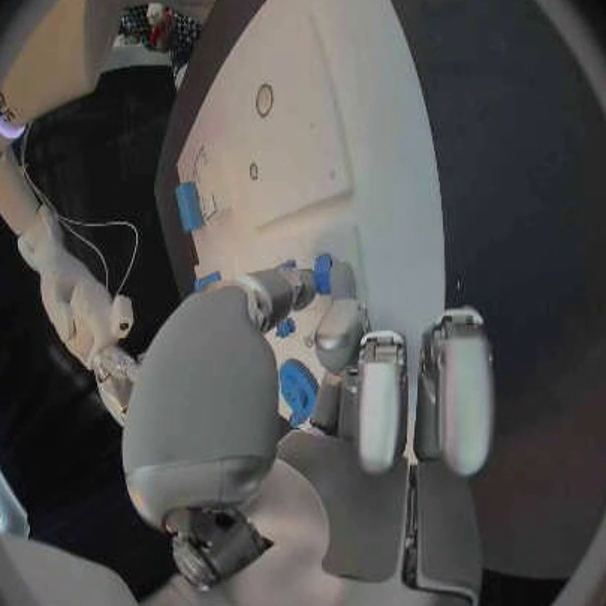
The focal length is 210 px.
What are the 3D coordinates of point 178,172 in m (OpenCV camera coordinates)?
(-0.230, -0.198, 0.310)

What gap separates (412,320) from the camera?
0.117 m

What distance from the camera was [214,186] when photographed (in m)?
0.197

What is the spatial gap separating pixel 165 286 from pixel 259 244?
24.06 inches

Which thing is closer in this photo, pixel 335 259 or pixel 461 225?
pixel 461 225

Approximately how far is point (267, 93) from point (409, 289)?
0.156 m

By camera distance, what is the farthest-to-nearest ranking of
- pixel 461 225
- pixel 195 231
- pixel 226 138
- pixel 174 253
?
pixel 174 253
pixel 195 231
pixel 226 138
pixel 461 225

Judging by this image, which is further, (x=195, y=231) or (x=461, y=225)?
(x=195, y=231)

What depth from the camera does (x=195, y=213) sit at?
26.5 centimetres

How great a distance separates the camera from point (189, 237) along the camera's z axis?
0.371 m

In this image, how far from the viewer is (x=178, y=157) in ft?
1.006

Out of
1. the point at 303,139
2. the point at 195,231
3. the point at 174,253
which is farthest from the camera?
the point at 174,253

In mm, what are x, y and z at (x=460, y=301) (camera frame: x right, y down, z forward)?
(88, -2, 94)

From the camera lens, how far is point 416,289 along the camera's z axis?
11.0 cm

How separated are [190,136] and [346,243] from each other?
28.7 centimetres

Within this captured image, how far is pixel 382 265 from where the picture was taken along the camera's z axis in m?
0.121

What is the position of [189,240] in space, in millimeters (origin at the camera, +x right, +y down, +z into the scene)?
(-236, -107, 379)

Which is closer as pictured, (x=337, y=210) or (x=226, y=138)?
(x=337, y=210)

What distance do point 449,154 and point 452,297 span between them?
6.1 cm

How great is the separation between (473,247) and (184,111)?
403 mm

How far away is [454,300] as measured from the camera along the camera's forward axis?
0.316 ft

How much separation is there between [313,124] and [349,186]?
0.042 meters

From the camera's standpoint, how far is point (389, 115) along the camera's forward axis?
8.8cm
